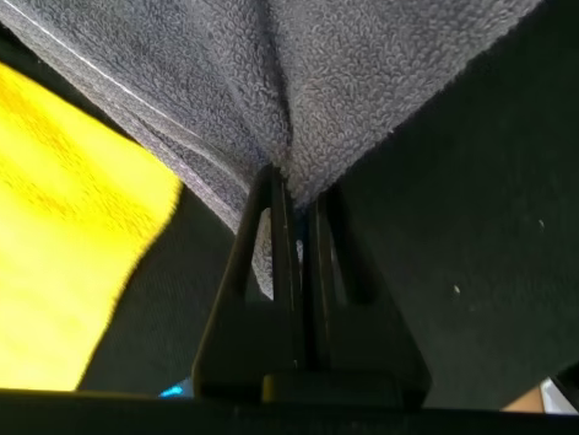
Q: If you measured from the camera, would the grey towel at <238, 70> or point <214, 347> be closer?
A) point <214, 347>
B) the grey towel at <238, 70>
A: A)
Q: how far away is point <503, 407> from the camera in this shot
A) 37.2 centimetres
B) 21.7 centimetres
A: B)
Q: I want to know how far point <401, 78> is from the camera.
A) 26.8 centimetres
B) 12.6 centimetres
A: B)
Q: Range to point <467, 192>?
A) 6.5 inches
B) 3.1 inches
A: A)
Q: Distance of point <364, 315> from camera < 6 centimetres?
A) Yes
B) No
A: B)
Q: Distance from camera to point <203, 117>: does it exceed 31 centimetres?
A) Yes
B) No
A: B)
